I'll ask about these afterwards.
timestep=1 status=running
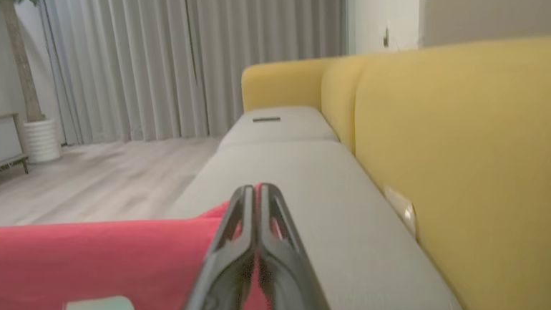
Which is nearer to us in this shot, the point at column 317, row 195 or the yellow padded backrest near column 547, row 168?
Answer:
yellow padded backrest near column 547, row 168
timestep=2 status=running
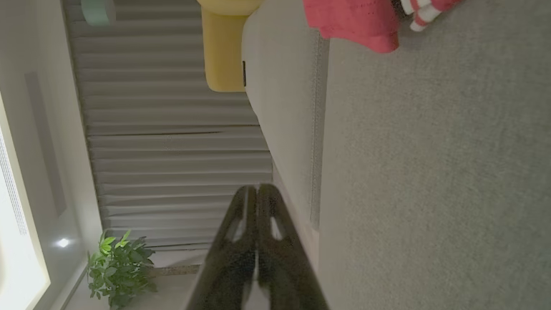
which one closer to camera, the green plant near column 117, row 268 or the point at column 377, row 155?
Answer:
point at column 377, row 155
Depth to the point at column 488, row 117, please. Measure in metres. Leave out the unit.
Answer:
0.16
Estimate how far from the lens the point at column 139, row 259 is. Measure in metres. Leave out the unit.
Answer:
3.46
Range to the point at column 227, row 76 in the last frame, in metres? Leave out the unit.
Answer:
2.96
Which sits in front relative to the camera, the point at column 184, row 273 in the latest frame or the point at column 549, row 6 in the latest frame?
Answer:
point at column 549, row 6 in the latest frame
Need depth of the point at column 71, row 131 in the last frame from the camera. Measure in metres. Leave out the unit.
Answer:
3.70
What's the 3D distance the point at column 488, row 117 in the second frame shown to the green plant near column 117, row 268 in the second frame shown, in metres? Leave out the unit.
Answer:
3.73
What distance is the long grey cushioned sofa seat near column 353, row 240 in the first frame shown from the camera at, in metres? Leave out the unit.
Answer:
0.63
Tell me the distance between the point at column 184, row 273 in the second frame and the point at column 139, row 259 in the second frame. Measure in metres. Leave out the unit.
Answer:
0.54
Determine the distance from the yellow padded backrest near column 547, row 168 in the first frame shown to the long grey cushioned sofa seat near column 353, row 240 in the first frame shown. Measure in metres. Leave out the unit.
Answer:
0.32
